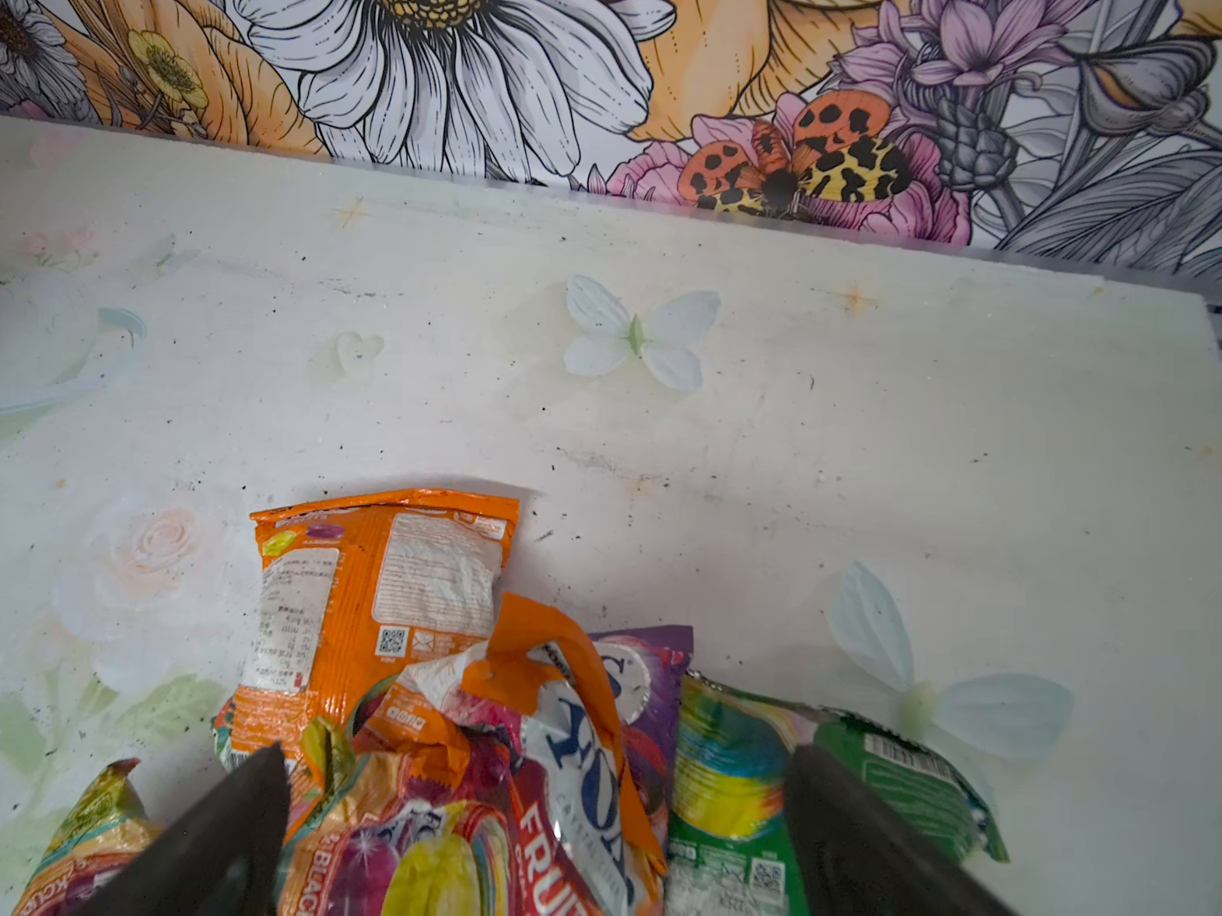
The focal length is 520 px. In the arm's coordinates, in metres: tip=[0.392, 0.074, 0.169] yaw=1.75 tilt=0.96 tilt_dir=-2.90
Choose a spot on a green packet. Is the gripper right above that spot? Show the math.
Green packet: pixel (735, 875)
Going straight down, the gripper lands at: (549, 777)
Error right in the picture ≈ 0.063 m
Error up in the picture ≈ -0.029 m
Picture right, in the arm's axes = (cos(yaw), sin(yaw)) = (cos(1.75), sin(1.75)) = (-0.178, 0.984)
Picture up, in the arm's axes = (-sin(yaw), cos(yaw)) = (-0.984, -0.178)
Move = error right × picture right + error up × picture up = 0.063 × (-0.178, 0.984) + (-0.029) × (-0.984, -0.178) = (0.017, 0.067) m
New position = tip + move = (0.392, 0.074) + (0.017, 0.067) = (0.409, 0.141) m
Length of the move = √(0.017² + 0.067²) = 0.069 m
Lined up (within 0.02 m)? 0.069 ≥ 0.02, so no
